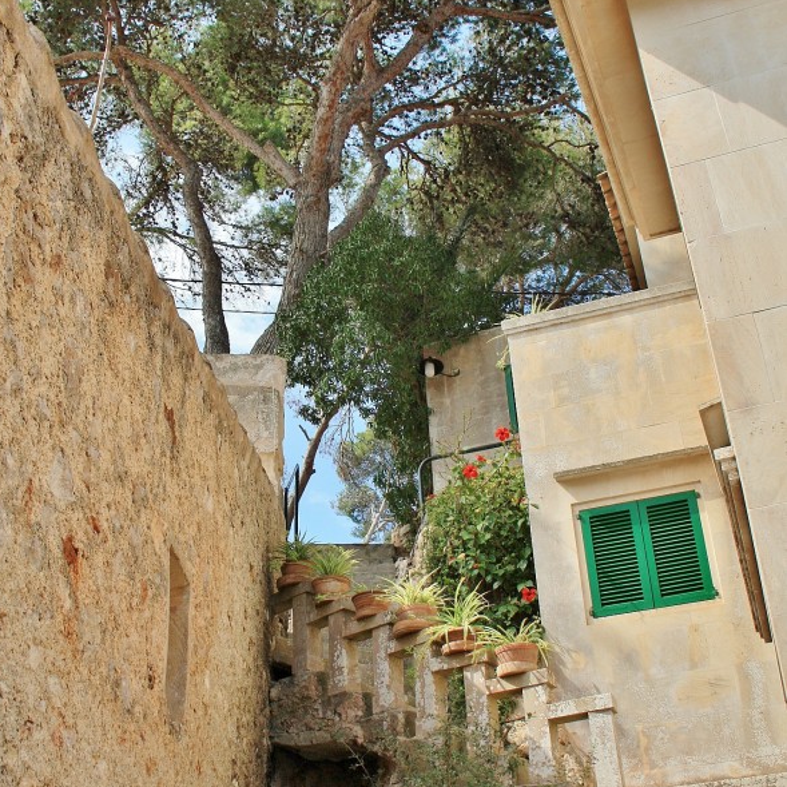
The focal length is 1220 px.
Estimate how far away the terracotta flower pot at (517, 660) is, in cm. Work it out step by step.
Edge pixels: (495, 659), (540, 659)
Physical span ≈ 25.3 cm
Span in the image = 540 - 495 = 45 px
Depth = focal length * physical span / span in the image = 1220 * 25.3 / 45 = 685.9 cm
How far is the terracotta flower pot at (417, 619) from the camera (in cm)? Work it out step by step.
Edge pixels: (392, 625), (437, 611)
Physical span ≈ 27.0 cm
Span in the image = sqrt((437 - 392)^2 + (625 - 611)^2) = 47 px
Depth = focal length * physical span / span in the image = 1220 * 27.0 / 47 = 700.9 cm
